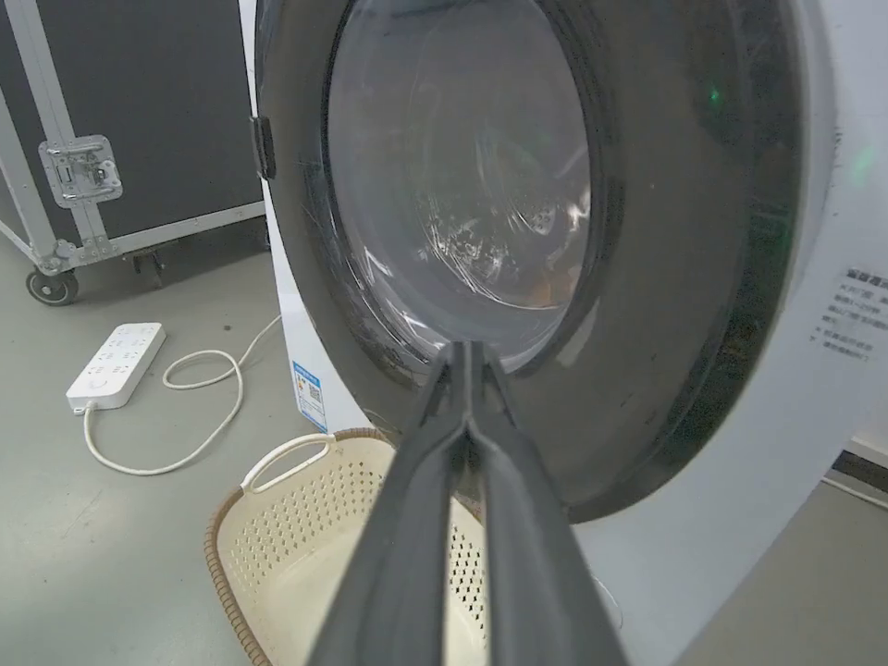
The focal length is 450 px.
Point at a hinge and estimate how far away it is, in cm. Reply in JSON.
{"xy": [77, 165], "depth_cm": 86.6}
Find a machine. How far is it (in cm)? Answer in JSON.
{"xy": [661, 192], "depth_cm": 24.1}
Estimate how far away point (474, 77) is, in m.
0.35
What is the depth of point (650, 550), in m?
0.38
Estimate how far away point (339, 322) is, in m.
0.49
